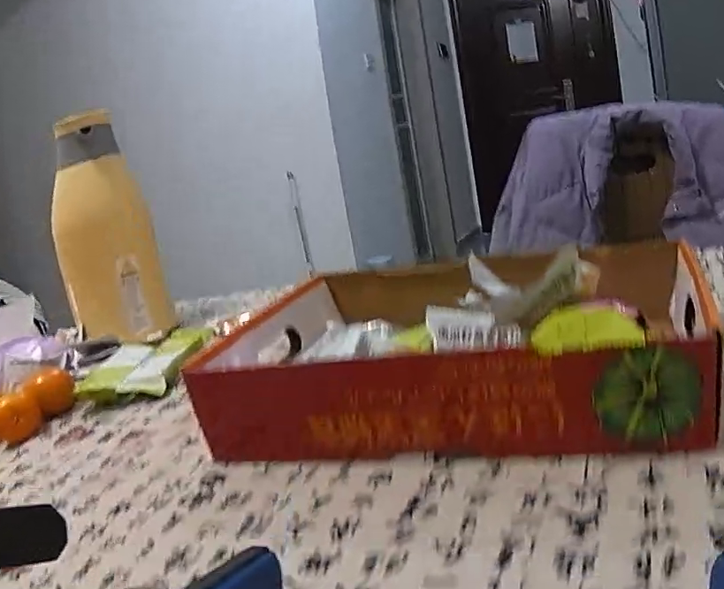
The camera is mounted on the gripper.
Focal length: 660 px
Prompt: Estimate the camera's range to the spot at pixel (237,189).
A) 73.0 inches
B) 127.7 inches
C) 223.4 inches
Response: B)

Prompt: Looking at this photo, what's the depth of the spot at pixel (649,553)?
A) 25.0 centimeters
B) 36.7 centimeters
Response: A)

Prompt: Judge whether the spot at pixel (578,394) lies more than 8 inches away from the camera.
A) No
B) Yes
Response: B)

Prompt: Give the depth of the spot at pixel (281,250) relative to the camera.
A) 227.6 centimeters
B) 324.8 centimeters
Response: B)

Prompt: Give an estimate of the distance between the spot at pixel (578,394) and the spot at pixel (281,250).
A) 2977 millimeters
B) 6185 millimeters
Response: A)

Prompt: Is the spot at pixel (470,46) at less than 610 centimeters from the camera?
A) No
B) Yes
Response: B)

